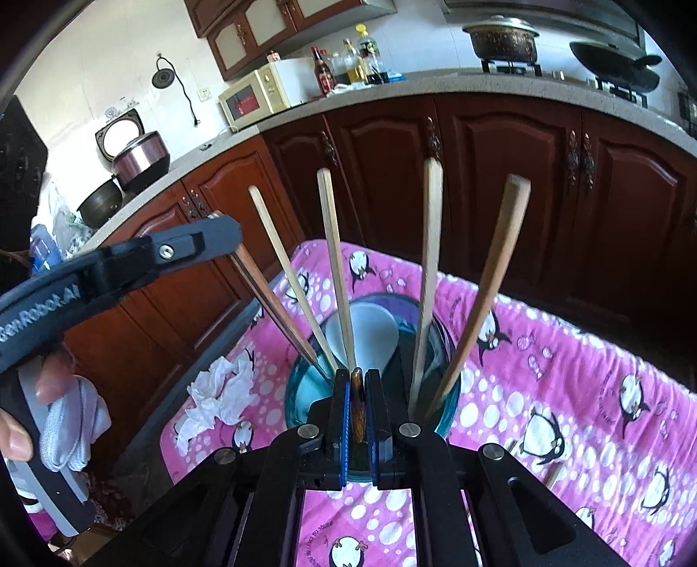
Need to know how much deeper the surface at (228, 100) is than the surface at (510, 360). Roughly 82.8 centimetres.
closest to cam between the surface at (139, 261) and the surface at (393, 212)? The surface at (139, 261) is nearer the lens.
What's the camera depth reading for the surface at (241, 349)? 38.9 centimetres, roughly.
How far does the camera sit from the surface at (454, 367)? 13.3 centimetres or so.
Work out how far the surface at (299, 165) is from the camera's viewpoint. 100.9 centimetres, roughly.
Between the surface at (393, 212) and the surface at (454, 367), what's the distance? They're about 90.8 centimetres apart.
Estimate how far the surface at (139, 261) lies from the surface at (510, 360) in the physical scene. They're about 29.8 centimetres apart.
